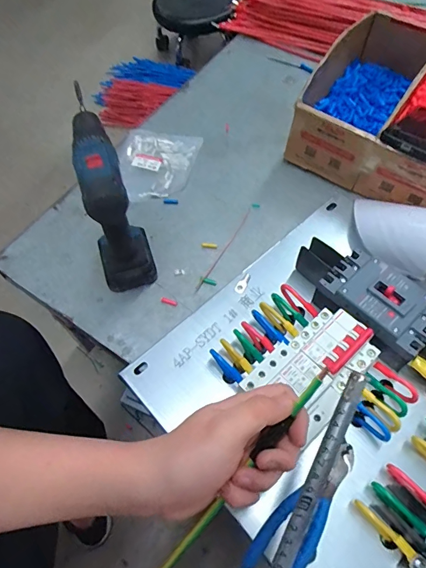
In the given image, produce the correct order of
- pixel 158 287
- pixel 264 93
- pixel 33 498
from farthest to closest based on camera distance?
pixel 264 93
pixel 158 287
pixel 33 498

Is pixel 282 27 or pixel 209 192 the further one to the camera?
pixel 282 27

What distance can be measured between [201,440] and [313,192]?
0.488 metres

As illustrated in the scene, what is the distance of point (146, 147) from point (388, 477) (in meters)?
0.587

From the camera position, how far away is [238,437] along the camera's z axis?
292mm

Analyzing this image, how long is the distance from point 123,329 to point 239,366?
0.540 ft

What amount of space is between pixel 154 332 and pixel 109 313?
7.2 cm

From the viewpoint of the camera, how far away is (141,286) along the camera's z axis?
58.2cm

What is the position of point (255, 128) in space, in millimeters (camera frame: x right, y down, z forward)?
(80, -295, 768)

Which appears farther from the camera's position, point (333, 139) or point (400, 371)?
point (333, 139)

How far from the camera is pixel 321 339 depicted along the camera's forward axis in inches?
18.27

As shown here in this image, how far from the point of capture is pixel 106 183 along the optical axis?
0.400 m

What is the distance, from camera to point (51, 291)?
0.574 metres

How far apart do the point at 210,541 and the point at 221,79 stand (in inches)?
35.50

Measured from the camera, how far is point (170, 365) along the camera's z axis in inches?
20.49

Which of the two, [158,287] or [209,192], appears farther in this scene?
[209,192]

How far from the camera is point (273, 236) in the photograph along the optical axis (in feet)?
2.051

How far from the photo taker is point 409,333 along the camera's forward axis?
48.0 cm

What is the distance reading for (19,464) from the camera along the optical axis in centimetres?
30.9

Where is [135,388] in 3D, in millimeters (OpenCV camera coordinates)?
(-96, 128, 511)

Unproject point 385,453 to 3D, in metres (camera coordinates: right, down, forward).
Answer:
(0.188, 0.184, 0.476)

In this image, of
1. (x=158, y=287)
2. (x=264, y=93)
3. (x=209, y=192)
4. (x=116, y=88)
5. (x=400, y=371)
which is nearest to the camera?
(x=400, y=371)

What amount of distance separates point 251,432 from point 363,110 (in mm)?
643
